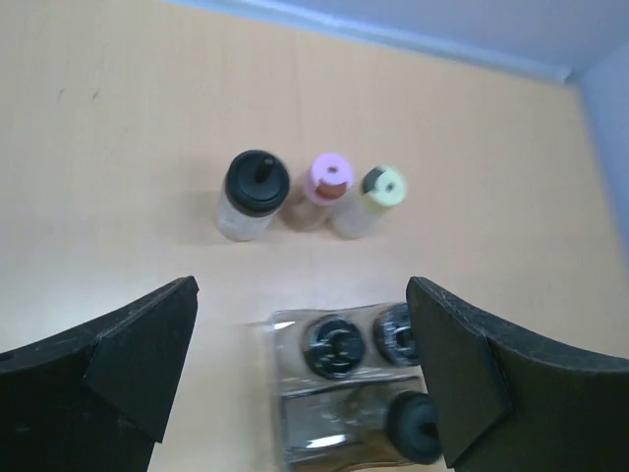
For the pink cap at (328,179), the width is 55 mm.
In camera coordinates, the yellow-green cap at (383,187) has a depth of 409 mm.
